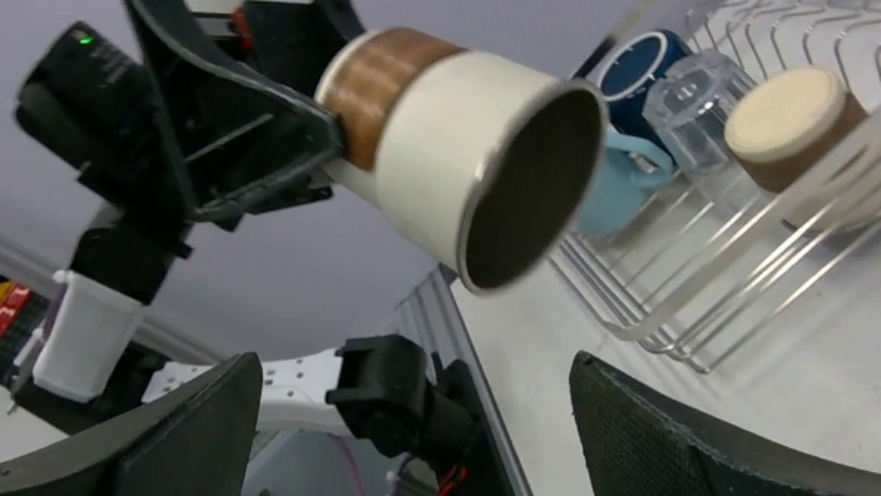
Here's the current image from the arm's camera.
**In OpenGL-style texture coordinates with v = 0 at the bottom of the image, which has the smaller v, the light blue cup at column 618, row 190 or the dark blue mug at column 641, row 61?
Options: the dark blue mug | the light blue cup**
the light blue cup

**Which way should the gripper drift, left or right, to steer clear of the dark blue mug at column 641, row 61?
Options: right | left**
left

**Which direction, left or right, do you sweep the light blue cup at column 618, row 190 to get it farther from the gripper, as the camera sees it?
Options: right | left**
right

